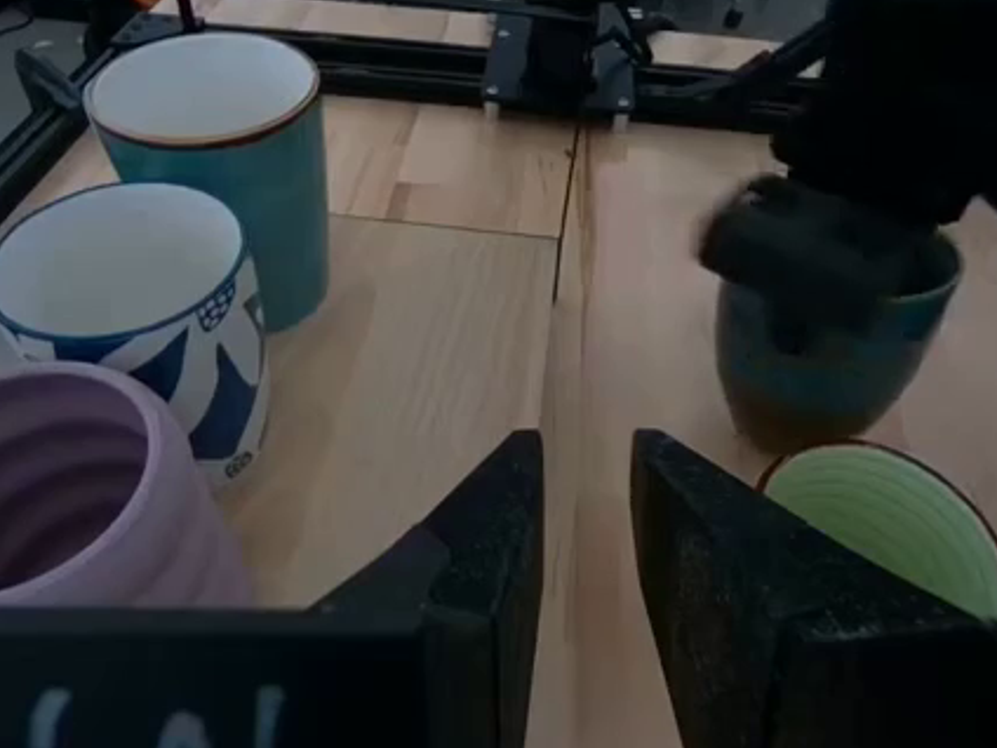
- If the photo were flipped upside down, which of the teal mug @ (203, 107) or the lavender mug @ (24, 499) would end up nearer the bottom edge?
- The teal mug
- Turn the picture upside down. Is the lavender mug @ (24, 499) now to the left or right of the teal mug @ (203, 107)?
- Right
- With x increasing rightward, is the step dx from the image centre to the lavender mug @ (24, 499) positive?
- No
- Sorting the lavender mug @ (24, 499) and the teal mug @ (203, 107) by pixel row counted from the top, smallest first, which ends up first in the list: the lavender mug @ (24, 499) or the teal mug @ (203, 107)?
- The teal mug
